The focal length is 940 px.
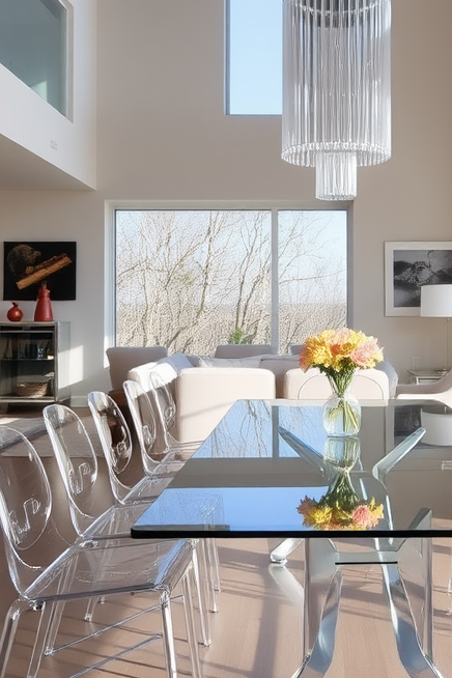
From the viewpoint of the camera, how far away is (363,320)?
30.5 feet

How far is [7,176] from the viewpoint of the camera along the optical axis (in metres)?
8.87

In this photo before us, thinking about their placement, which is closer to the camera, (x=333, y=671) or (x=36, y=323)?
(x=333, y=671)

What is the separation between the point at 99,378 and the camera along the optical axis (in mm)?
9899

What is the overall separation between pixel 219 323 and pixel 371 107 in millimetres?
5058

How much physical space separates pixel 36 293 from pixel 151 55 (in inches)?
106

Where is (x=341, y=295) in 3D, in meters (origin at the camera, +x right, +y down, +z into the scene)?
(1.20, -0.45, 9.63)

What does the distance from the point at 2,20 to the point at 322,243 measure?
4049 millimetres

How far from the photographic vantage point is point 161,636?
3193 mm

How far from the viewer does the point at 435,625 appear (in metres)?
3.15

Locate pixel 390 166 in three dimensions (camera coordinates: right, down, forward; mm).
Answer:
(1627, -1715, 9121)

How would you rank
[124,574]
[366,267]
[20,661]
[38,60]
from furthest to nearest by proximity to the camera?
1. [366,267]
2. [38,60]
3. [20,661]
4. [124,574]

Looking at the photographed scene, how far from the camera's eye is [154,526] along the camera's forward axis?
1877 mm

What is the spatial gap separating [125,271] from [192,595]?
6.81m

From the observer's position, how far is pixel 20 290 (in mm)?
9788

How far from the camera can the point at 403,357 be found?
9.26m

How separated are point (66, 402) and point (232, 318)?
1.85 meters

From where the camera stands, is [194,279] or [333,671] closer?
[333,671]

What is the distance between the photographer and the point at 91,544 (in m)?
2.72

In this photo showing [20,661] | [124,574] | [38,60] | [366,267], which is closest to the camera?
[124,574]

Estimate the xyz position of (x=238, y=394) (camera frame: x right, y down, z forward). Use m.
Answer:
(0.08, 0.29, 5.08)

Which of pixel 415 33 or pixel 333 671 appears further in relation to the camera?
pixel 415 33

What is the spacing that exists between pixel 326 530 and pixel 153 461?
2.42 meters
